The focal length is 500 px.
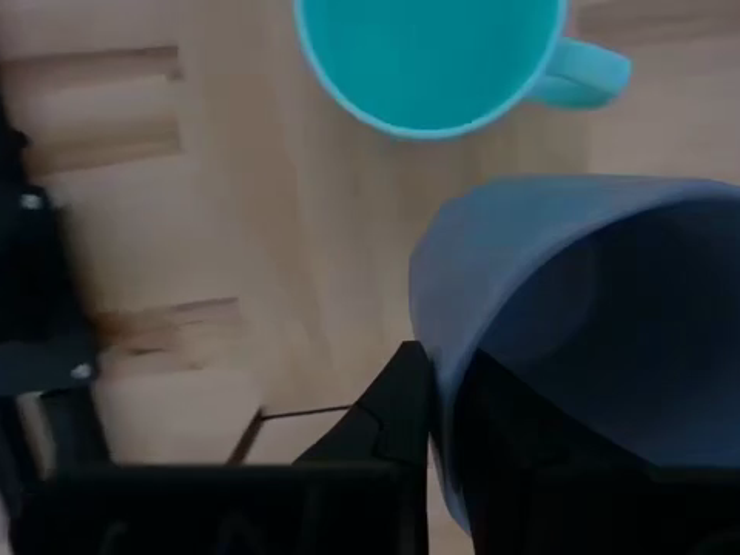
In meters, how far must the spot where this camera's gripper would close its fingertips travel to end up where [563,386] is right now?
0.07

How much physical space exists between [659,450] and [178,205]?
0.29 meters

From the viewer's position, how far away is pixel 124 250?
1.064ft

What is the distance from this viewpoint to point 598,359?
0.516 ft

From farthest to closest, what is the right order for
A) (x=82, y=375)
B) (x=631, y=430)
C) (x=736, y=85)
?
(x=82, y=375) > (x=736, y=85) > (x=631, y=430)

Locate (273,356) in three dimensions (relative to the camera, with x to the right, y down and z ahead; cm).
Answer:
(-5.5, 4.6, 29.1)

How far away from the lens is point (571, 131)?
25.1cm

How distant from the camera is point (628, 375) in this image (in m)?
0.15

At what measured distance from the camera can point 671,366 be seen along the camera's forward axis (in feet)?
0.46

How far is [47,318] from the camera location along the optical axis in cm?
31.4

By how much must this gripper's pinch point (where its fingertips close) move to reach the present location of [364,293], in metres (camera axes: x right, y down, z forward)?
(-0.018, -0.011, 0.169)

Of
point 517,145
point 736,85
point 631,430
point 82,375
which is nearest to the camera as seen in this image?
point 631,430

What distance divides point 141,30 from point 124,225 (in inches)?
4.56

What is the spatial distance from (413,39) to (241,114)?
0.310 feet

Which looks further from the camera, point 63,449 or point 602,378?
point 63,449

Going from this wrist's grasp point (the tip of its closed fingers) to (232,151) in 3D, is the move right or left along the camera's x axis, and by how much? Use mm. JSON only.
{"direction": "left", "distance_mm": 87}

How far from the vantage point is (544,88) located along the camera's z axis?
213 millimetres

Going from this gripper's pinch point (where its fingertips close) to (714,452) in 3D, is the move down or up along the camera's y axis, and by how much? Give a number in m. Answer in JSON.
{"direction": "down", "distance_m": 0.023}

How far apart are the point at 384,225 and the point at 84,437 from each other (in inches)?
10.04

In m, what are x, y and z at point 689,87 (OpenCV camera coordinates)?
(0.186, -0.111, 0.279)

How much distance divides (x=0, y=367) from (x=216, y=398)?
0.13 metres

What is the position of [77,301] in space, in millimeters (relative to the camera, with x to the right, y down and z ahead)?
(-182, 15, 318)

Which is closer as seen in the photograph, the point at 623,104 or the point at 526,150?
the point at 526,150

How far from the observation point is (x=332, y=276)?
27.7 cm

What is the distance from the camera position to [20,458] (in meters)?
0.35

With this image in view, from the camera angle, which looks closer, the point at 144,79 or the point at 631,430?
the point at 631,430

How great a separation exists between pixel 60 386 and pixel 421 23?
30.4 cm
